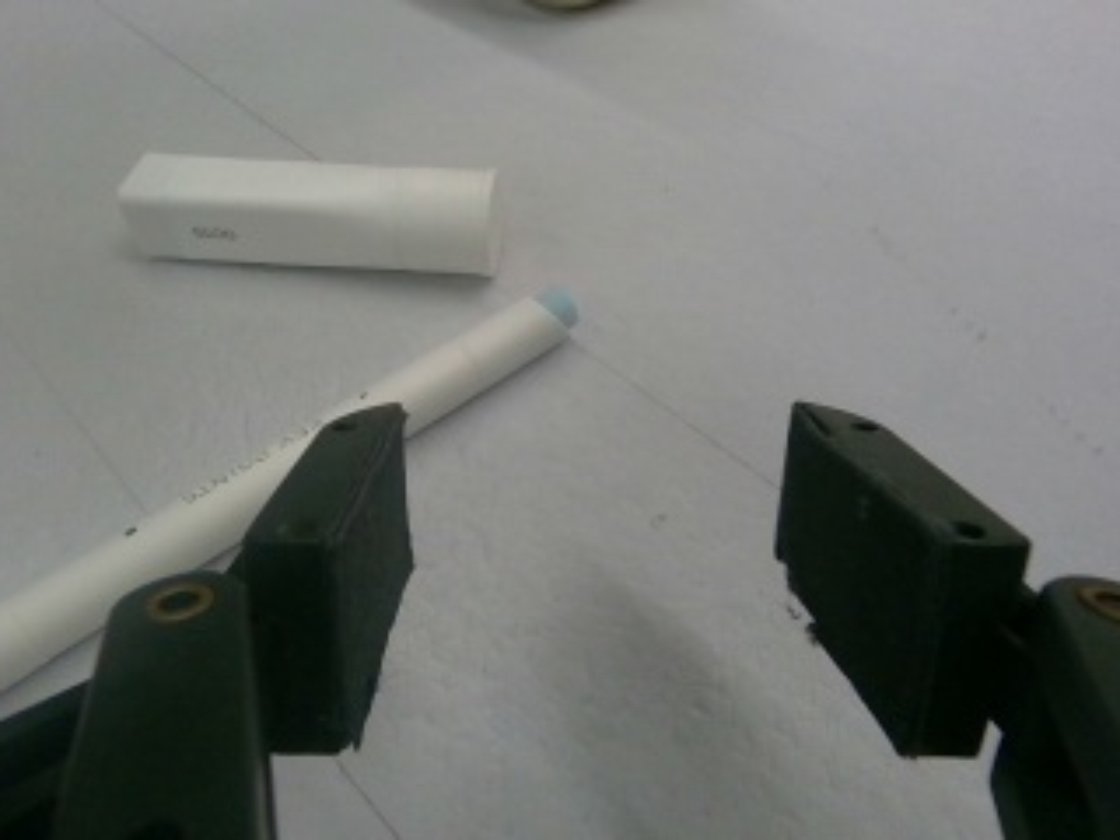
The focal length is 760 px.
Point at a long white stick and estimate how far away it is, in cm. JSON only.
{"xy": [26, 628], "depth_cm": 12.4}
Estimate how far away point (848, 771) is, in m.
0.120
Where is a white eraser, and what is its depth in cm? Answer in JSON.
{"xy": [211, 208], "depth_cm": 17.4}
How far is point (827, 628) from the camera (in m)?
0.087
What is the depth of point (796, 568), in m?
0.094
